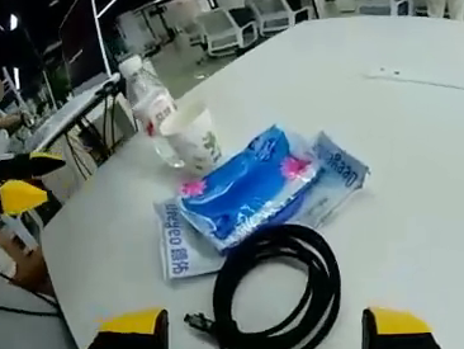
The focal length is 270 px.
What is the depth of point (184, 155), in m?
0.317
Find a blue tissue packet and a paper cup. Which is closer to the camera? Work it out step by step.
Blue tissue packet: at (257, 187), depth ~ 26.2 cm
Paper cup: at (186, 130), depth ~ 29.3 cm
Comparison: 26.2 < 29.3
Closer: blue tissue packet
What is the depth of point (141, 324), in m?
0.087
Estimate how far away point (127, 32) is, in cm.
435.5
